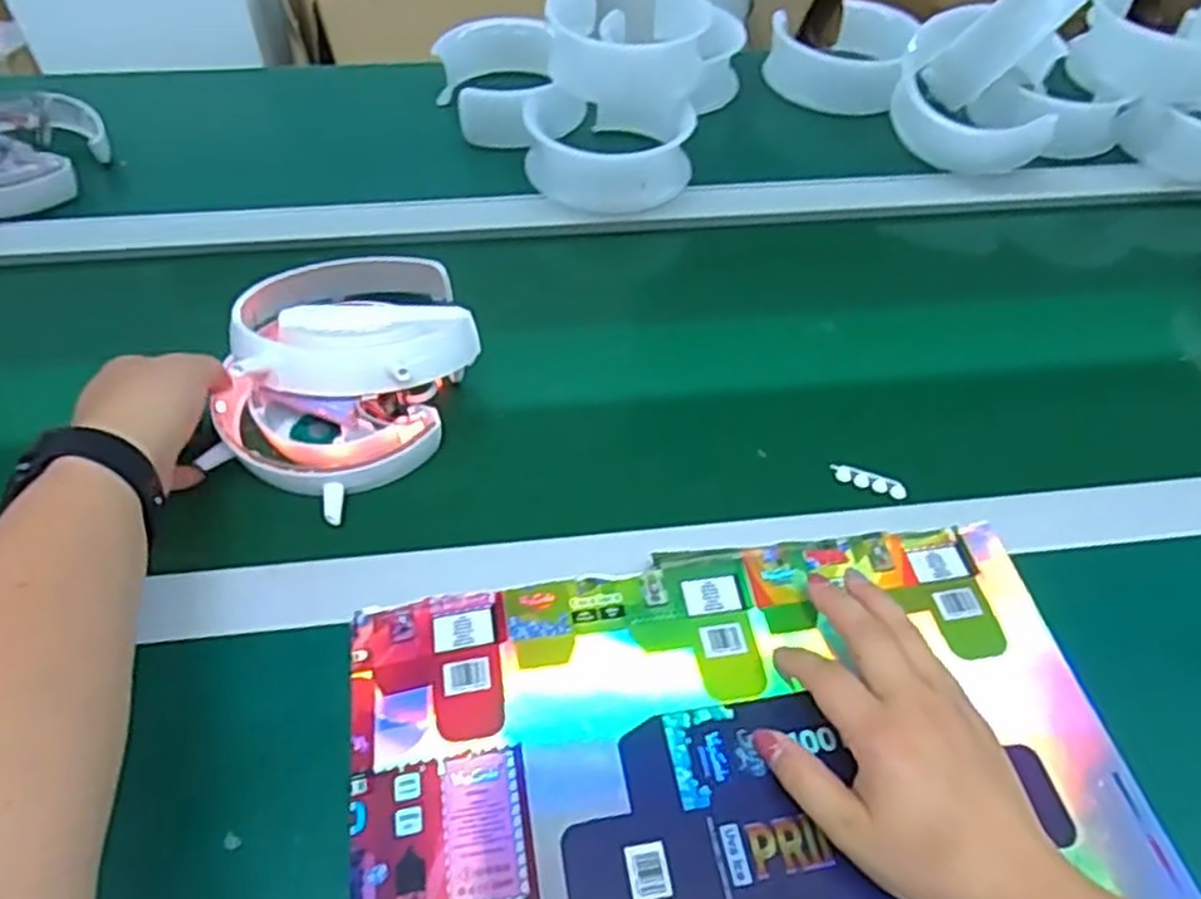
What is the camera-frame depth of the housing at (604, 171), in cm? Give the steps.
Edge pixels: (525, 161), (690, 162)
Actual size across the line of sight ≈ 14.2 cm
Apparent size = √((690 - 525)² + (162 - 161)²) = 165 px
Focal length ≈ 840 px
Distance from the camera = focal length × actual size / apparent size = 840 × 14.2 / 165 = 72.3 cm
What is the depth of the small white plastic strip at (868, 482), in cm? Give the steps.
Edge pixels: (829, 469), (907, 494)
Actual size across the line of sight ≈ 5.2 cm
Apparent size = √((907 - 829)² + (494 - 469)²) = 82 px
Distance from the camera = focal length × actual size / apparent size = 840 × 5.2 / 82 = 53.3 cm
